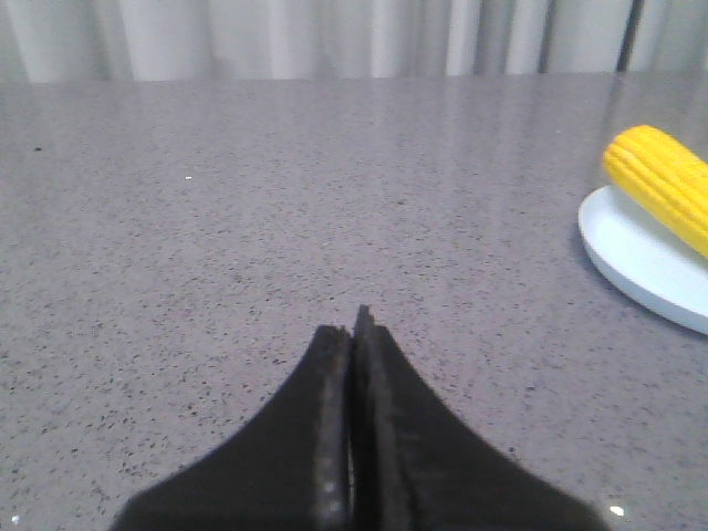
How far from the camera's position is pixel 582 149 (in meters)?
0.544

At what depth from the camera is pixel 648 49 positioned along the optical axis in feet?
2.511

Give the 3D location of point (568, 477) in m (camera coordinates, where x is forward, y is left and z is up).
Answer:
(0.243, -0.095, -0.105)

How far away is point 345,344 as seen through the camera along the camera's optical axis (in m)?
0.110

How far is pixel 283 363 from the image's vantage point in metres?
0.298

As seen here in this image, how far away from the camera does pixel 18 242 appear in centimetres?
39.8

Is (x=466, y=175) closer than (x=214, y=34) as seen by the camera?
Yes

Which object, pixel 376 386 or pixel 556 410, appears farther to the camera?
pixel 556 410

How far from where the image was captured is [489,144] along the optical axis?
0.552 m

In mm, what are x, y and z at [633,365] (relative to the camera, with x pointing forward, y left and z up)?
(300, -152, -68)

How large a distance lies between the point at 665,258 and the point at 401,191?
0.668 ft

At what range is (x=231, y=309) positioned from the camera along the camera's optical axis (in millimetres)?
336

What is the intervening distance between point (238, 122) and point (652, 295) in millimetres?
442

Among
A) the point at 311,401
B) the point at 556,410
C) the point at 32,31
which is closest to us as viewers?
the point at 311,401

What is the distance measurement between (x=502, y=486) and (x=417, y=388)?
28 millimetres

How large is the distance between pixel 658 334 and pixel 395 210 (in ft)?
0.668

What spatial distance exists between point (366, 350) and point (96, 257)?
0.333 m

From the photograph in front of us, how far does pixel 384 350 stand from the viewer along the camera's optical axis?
10.5 centimetres

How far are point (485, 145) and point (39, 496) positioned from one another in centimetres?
46.2

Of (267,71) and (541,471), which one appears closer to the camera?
(541,471)

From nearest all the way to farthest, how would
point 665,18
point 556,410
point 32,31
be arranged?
point 556,410
point 32,31
point 665,18

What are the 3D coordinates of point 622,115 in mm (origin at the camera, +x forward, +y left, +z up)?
(621, -303, 142)

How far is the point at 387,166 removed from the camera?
20.00 inches
